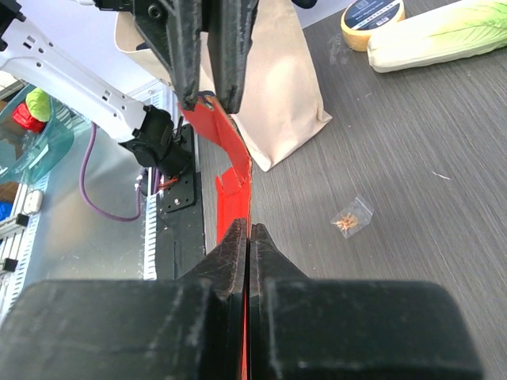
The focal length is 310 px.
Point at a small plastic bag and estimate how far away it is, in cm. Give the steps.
Pixel: (354, 217)
Opposite edges: (340, 231), (369, 203)
Apparent size = √((369 − 340)² + (231 − 203)²) = 40 px
True size ≈ 5.6 cm
Depth = focal length × true size ÷ apparent size = 310 × 5.6 ÷ 40 = 43.4 cm
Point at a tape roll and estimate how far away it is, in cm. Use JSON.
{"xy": [365, 16], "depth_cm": 55.0}
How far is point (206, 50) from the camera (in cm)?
36.7
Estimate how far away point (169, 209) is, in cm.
59.0
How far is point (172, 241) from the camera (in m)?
0.558
